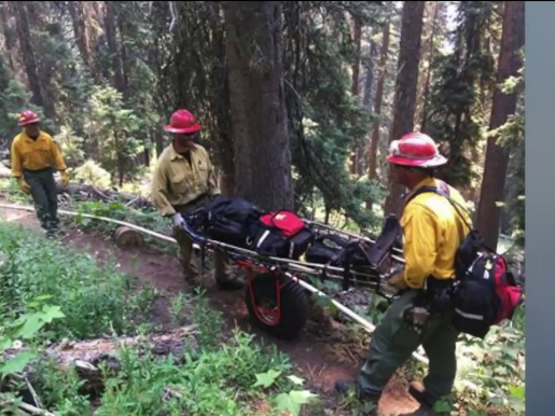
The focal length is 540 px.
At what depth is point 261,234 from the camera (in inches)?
110

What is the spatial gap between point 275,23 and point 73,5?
454cm

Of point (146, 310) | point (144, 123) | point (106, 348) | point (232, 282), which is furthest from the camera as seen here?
point (144, 123)

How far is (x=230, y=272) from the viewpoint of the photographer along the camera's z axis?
10.8ft

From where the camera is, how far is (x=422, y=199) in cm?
213

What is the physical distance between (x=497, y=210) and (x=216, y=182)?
5.91 feet

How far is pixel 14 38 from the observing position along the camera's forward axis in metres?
7.24

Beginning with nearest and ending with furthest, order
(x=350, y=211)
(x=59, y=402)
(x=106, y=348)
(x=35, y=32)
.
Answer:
(x=59, y=402) → (x=106, y=348) → (x=350, y=211) → (x=35, y=32)

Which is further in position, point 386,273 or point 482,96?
point 482,96

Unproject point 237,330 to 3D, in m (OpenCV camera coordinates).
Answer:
(-0.20, 0.60, 2.61)

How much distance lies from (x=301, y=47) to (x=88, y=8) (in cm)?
360

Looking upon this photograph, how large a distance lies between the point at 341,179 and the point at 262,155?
1.12 m

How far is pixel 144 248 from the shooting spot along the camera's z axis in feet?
12.7

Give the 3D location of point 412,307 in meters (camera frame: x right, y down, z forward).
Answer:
(0.55, 0.41, 2.24)

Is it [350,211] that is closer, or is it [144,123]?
[350,211]

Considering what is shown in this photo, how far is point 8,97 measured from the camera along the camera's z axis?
5337mm

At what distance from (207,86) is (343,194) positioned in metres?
1.38

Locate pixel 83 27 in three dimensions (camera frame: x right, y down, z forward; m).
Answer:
(-2.29, -2.13, 6.20)

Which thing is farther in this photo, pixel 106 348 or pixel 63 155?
pixel 63 155

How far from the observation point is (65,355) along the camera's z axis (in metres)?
2.04

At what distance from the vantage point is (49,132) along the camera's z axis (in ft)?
16.0

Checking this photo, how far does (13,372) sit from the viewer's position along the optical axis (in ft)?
5.84

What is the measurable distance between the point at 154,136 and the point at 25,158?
1278 millimetres
